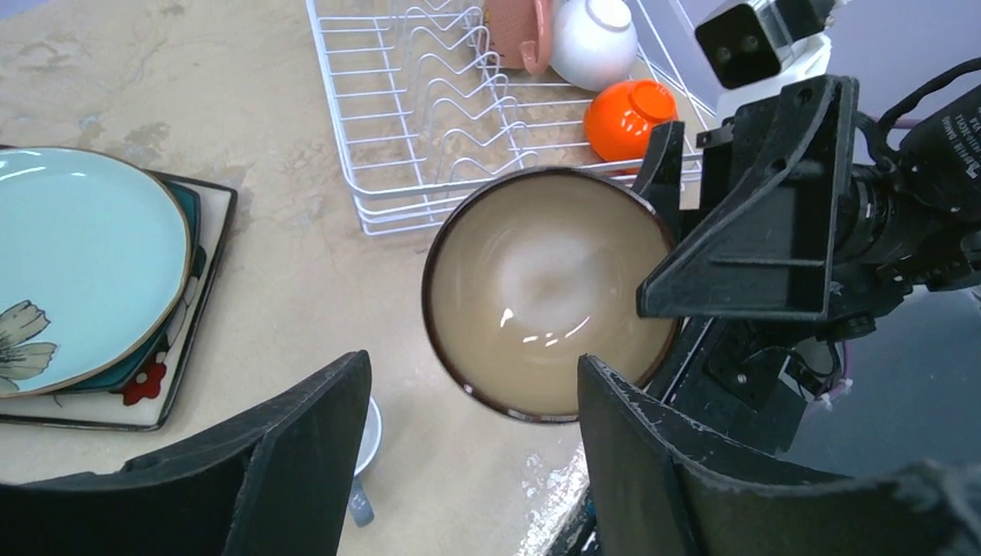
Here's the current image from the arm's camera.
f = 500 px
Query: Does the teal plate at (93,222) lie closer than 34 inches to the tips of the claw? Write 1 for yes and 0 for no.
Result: 1
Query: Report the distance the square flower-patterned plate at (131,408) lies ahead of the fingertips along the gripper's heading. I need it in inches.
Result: about 3.5 inches
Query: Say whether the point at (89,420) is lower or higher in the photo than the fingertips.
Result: lower
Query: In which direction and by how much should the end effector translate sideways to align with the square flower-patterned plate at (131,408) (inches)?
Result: 10.2 inches to the left
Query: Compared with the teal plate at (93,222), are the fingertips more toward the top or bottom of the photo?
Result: bottom
